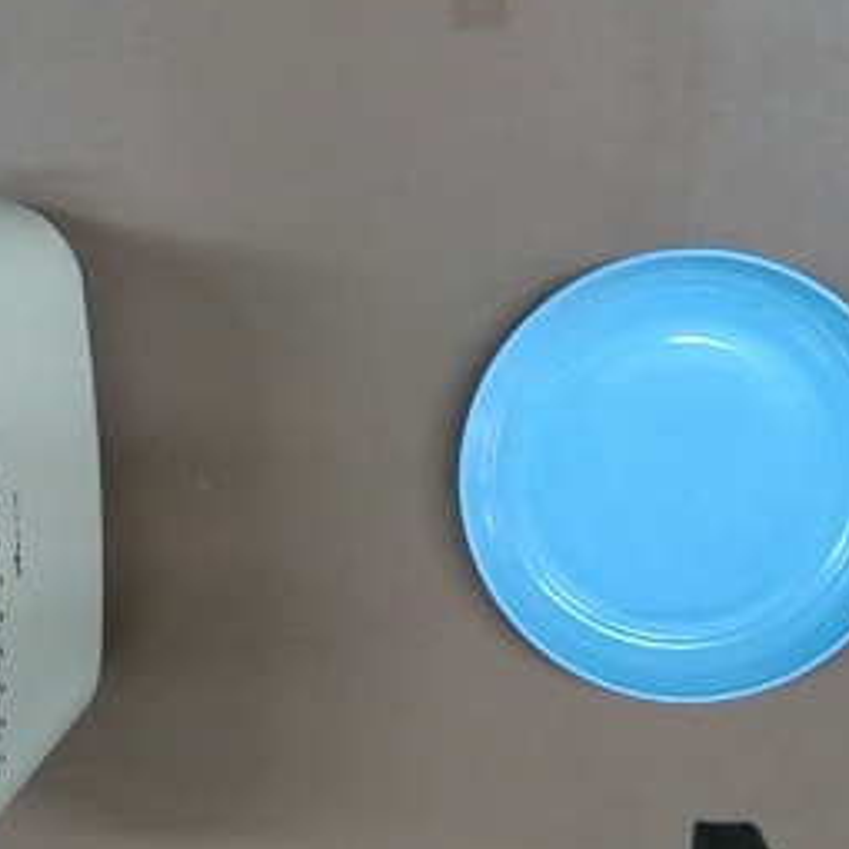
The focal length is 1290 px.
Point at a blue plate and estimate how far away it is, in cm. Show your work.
Position in the image: (690, 437)
Edge pixels: (692, 251), (692, 700)
Apparent span = 700 - 251 = 449 px
Real span ≈ 19.7 cm
Distance = focal length * real span / apparent span = 1290 * 19.7 / 449 = 56.6 cm
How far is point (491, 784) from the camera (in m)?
0.595
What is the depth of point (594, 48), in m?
0.557
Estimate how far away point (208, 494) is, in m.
0.587
